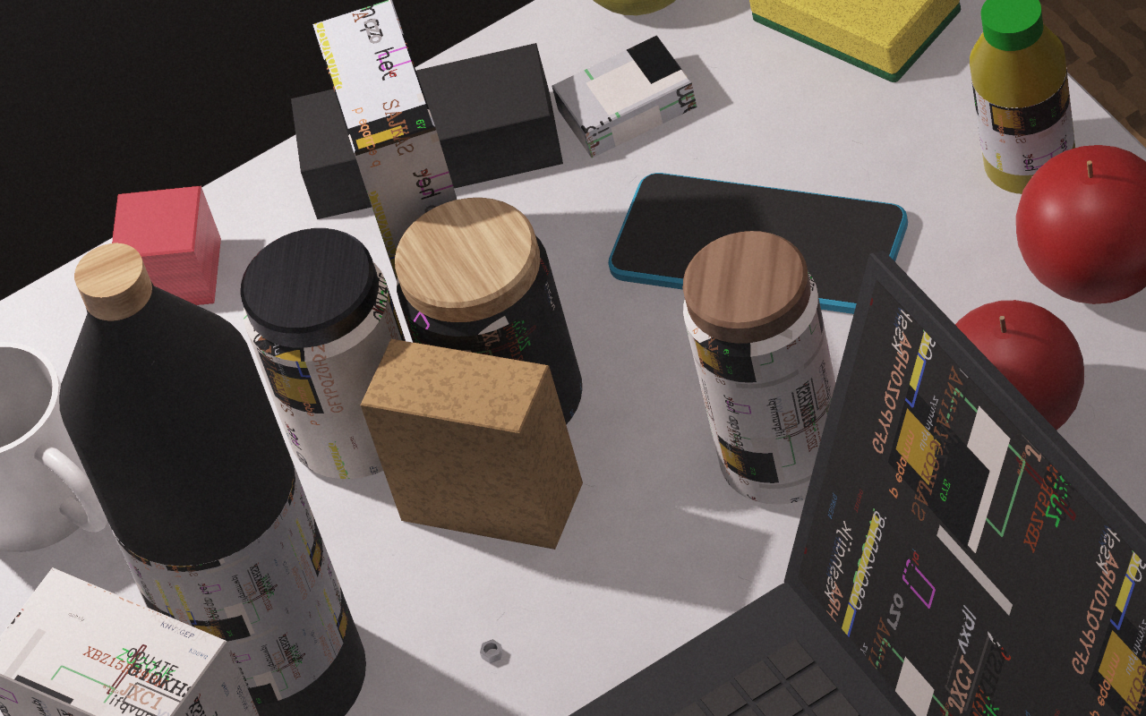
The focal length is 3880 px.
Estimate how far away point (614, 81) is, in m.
2.069
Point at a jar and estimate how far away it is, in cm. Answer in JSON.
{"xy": [485, 289], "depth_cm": 186.1}
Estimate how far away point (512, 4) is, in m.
2.462
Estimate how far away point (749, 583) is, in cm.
187.6
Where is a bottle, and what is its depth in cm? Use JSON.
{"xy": [205, 487], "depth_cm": 170.6}
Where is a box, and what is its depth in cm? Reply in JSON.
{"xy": [473, 443], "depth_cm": 185.7}
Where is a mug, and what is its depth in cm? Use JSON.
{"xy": [39, 459], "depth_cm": 191.5}
